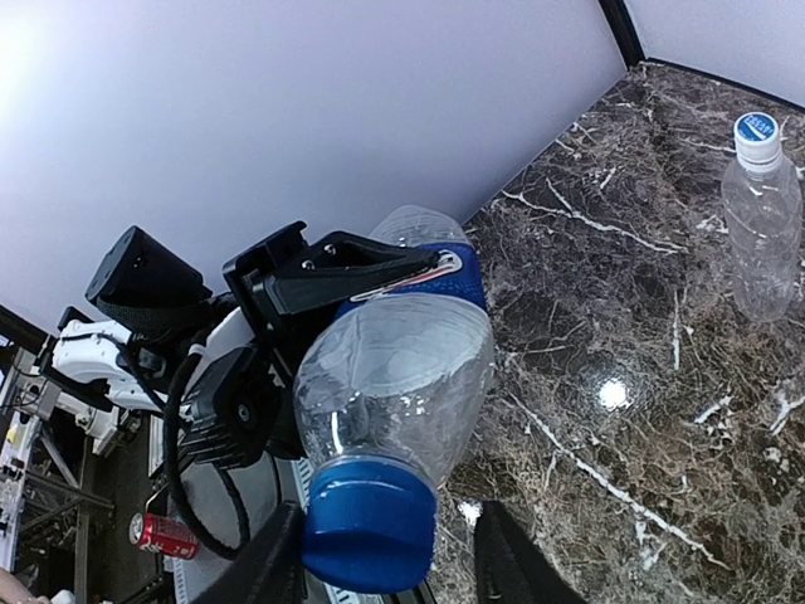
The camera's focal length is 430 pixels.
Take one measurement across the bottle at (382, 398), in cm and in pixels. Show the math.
True size ~ 5.7 cm
Opposite edges: (299, 371), (471, 427)
Size in pixels = sqrt((471 - 299)**2 + (427 - 371)**2) = 181 px
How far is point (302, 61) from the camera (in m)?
0.460
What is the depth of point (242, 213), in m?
0.544
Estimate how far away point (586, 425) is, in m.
0.366
